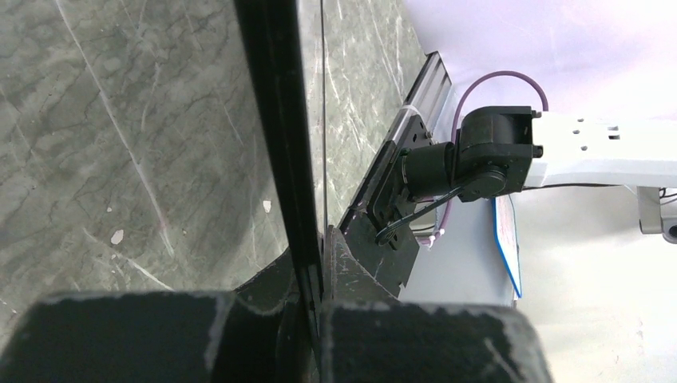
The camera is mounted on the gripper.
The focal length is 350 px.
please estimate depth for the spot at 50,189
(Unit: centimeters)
Around 16.6 cm.
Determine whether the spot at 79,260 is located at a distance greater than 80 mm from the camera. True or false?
True.
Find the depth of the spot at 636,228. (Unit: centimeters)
Around 88.9 cm.
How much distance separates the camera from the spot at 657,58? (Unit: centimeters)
Around 49.4 cm.
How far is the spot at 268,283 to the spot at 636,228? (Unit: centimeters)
Around 113.5 cm.
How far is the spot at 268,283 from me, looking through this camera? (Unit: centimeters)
Around 8.3 cm.
